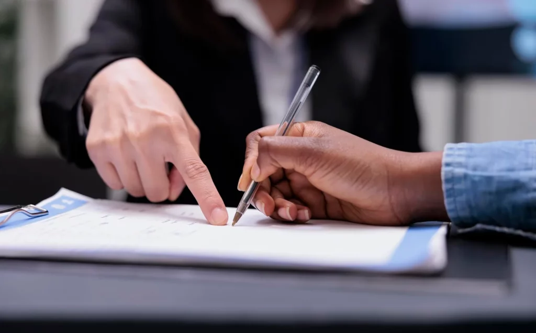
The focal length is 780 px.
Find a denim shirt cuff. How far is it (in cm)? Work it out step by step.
Pixel: (456, 183)
Edges: (453, 143), (459, 226)
Apparent span = sqrt((459 - 453)**2 + (226 - 143)**2) = 83 px
Physical span ~ 7.0 cm
Distance from the camera = focal length * physical span / apparent span = 780 * 7.0 / 83 = 65.8 cm
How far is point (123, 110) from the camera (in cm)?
79.1
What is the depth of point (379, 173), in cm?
66.9
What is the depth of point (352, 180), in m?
0.675
